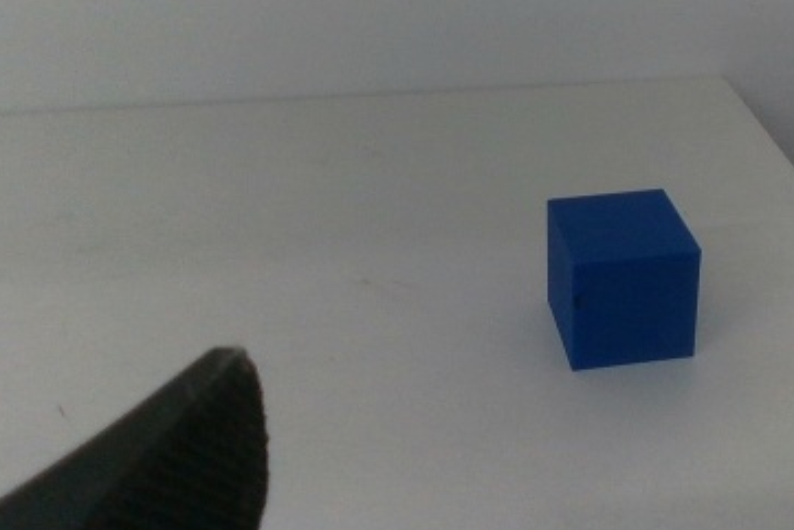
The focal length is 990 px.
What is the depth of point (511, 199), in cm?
53.0
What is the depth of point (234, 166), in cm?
56.7
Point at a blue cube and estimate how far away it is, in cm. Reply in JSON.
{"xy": [621, 247], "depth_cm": 38.5}
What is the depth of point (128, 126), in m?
0.62
